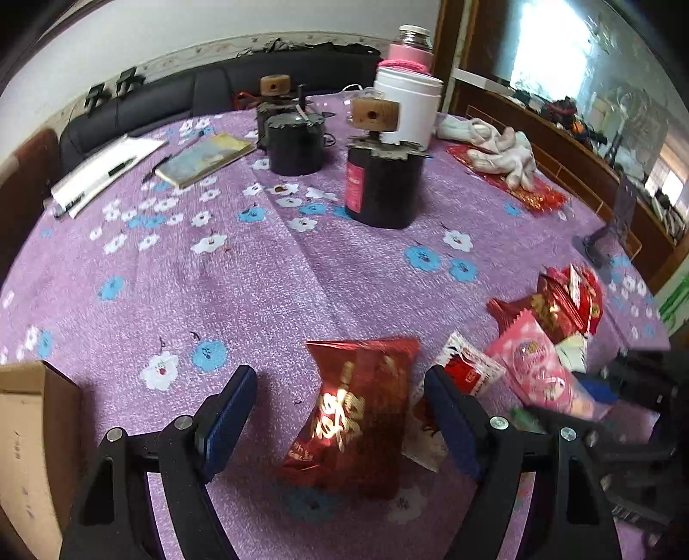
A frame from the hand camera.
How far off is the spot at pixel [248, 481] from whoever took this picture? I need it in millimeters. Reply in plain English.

From the look of it, the spot at pixel [248, 481] is 93 mm from the camera.

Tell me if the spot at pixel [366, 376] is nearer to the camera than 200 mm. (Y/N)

Y.

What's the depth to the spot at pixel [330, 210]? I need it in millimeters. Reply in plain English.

From the lens, the spot at pixel [330, 210] is about 198 mm away.

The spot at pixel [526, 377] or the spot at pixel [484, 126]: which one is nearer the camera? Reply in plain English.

Looking at the spot at pixel [526, 377] and the spot at pixel [484, 126], the camera sits closer to the spot at pixel [526, 377].

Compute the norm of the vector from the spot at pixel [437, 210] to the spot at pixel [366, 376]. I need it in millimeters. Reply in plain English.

Measured in 3D, the distance from the spot at pixel [437, 210] to the spot at pixel [366, 376] is 172 mm.

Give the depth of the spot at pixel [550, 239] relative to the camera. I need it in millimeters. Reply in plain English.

The spot at pixel [550, 239] is at a depth of 198 mm.

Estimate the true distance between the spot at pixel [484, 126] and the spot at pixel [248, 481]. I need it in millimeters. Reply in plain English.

The spot at pixel [484, 126] and the spot at pixel [248, 481] are 463 mm apart.

